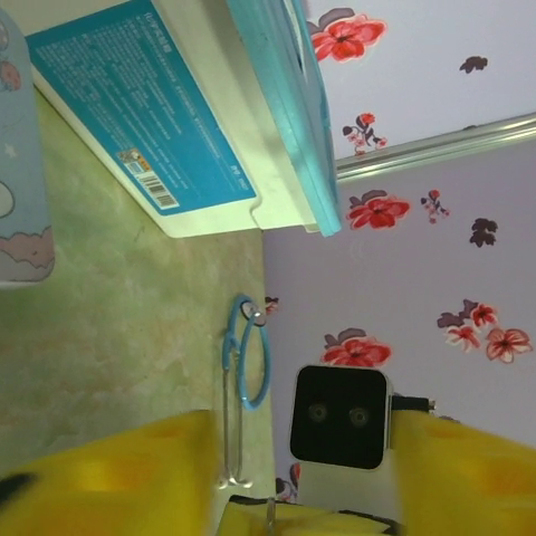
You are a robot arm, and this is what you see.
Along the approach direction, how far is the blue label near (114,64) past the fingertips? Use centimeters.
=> approximately 25.2 cm
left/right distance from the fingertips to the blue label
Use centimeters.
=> left: 13.1 cm
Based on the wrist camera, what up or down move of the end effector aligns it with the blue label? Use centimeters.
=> up: 4.9 cm
